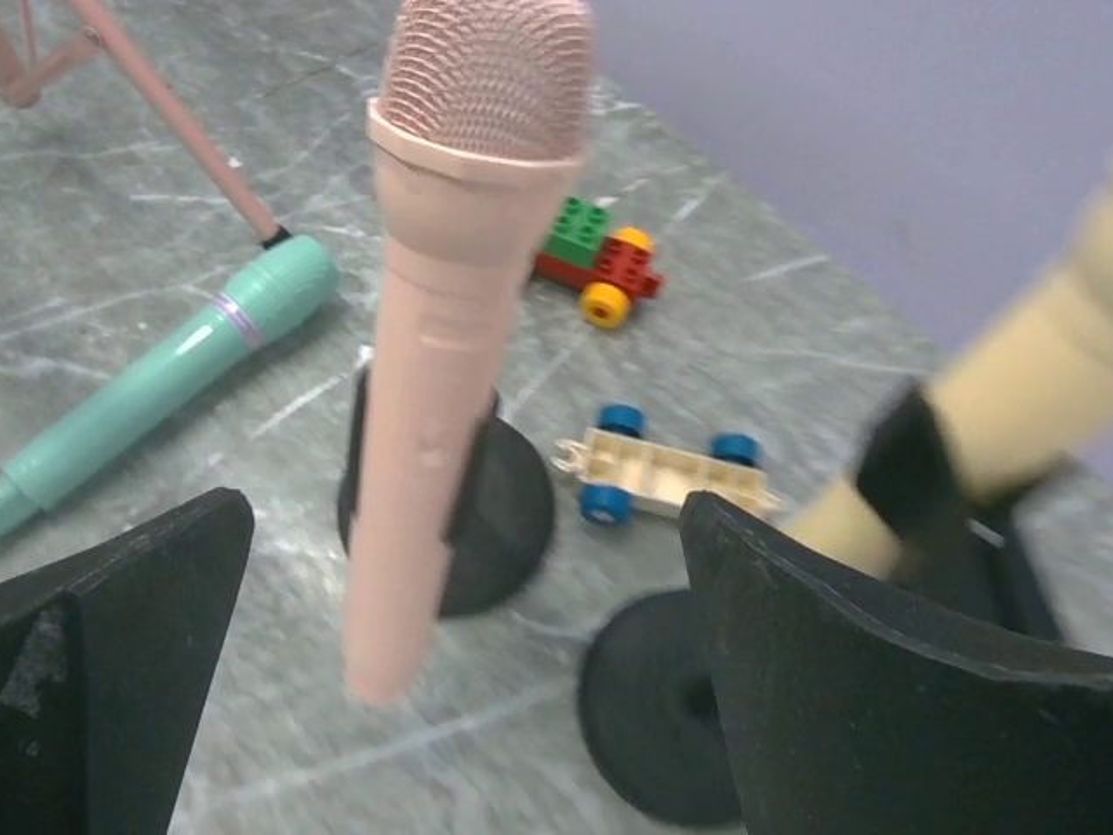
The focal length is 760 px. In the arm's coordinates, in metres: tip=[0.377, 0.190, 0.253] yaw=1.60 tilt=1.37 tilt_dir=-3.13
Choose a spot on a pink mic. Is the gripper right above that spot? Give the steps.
Pink mic: at (477, 112)
Spot straight below the gripper: (442, 693)
Error right in the picture ≈ 0.001 m
Error up in the picture ≈ 0.069 m
Picture right, in the arm's axes = (cos(yaw), sin(yaw)) = (cos(1.60), sin(1.60)) = (-0.029, 1.000)
Picture up, in the arm's axes = (-sin(yaw), cos(yaw)) = (-1.000, -0.029)
Move = error right × picture right + error up × picture up = 0.001 × (-0.029, 1.000) + 0.069 × (-1.000, -0.029) = (-0.069, -0.001) m
Goal = tip + move = (0.377, 0.190) + (-0.069, -0.001) = (0.308, 0.189) m
Length of the move = √((-0.069)² + (-0.001)²) = 0.069 m
Lined up (within 0.02 m)? 0.069 ≥ 0.02, so no
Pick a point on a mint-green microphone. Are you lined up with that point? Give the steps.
Mint-green microphone: at (277, 291)
Spot straight below the gripper: (442, 693)
Error right in the picture ≈ -0.097 m
Error up in the picture ≈ 0.203 m
Picture right, in the arm's axes = (cos(yaw), sin(yaw)) = (cos(1.60), sin(1.60)) = (-0.029, 1.000)
Picture up, in the arm's axes = (-sin(yaw), cos(yaw)) = (-1.000, -0.029)
Move = error right × picture right + error up × picture up = -0.097 × (-0.029, 1.000) + 0.203 × (-1.000, -0.029) = (-0.200, -0.103) m
Goal = tip + move = (0.377, 0.190) + (-0.200, -0.103) = (0.177, 0.087) m
Length of the move = √((-0.200)² + (-0.103)²) = 0.225 m
Lined up (within 0.02 m)? 0.225 ≥ 0.02, so no
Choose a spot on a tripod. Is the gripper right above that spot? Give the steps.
Tripod: at (21, 77)
Spot straight below the gripper: (442, 693)
Error right in the picture ≈ -0.256 m
Error up in the picture ≈ 0.326 m
Picture right, in the arm's axes = (cos(yaw), sin(yaw)) = (cos(1.60), sin(1.60)) = (-0.029, 1.000)
Picture up, in the arm's axes = (-sin(yaw), cos(yaw)) = (-1.000, -0.029)
Move = error right × picture right + error up × picture up = -0.256 × (-0.029, 1.000) + 0.326 × (-1.000, -0.029) = (-0.319, -0.265) m
Goal = tip + move = (0.377, 0.190) + (-0.319, -0.265) = (0.058, -0.075) m
Length of the move = √((-0.319)² + (-0.265)²) = 0.415 m
Lined up (within 0.02 m)? 0.415 ≥ 0.02, so no
